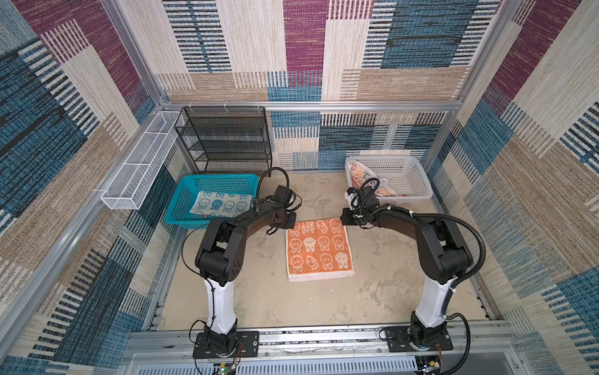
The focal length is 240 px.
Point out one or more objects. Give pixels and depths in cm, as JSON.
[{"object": "white wire mesh tray", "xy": [151, 150], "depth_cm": 83.0}, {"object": "aluminium frame post", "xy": [429, 162], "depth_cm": 120.3}, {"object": "black wire shelf rack", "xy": [219, 140], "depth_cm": 111.5}]
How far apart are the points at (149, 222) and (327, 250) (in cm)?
68.1
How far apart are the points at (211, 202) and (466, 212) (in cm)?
109.1
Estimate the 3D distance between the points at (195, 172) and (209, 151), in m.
0.151
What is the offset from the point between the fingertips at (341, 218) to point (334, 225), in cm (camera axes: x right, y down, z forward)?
-2.9, 3.0, 0.0
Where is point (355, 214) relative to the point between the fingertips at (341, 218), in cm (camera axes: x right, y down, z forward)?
3.1, -2.7, -13.1
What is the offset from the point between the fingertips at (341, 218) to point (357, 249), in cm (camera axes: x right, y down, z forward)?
5.5, 11.9, -5.5
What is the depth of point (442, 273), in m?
0.510
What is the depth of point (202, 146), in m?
1.103
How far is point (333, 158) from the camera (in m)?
1.215
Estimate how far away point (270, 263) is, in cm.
92.6
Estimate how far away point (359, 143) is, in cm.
115.1
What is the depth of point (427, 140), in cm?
113.4
